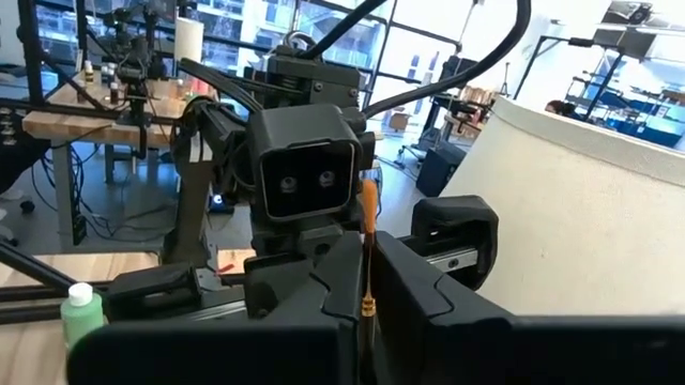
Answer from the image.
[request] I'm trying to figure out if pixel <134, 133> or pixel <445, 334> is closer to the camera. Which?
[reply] pixel <445, 334>
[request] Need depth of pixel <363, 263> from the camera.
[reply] about 3.5 inches
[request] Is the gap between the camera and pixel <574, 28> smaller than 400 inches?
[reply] yes
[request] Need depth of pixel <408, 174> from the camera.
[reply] about 172.7 inches
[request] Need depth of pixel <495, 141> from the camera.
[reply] about 11.0 inches
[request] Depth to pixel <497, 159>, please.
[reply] about 10.6 inches
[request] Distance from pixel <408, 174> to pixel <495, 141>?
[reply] about 164.3 inches
